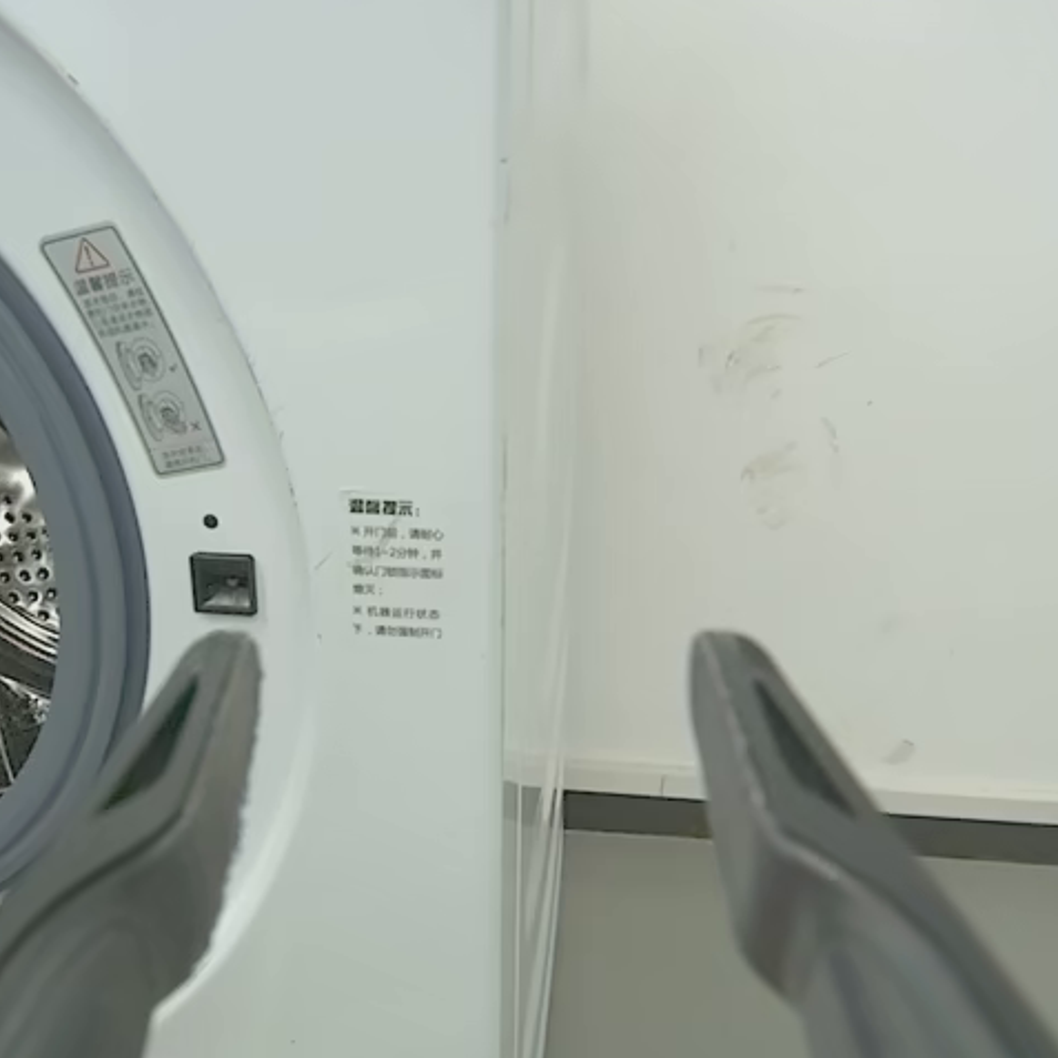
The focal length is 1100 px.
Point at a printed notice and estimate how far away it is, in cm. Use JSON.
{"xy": [94, 267], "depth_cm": 34.6}
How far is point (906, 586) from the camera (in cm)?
93.9
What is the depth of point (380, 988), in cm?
41.4
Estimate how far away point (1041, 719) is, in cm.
95.8
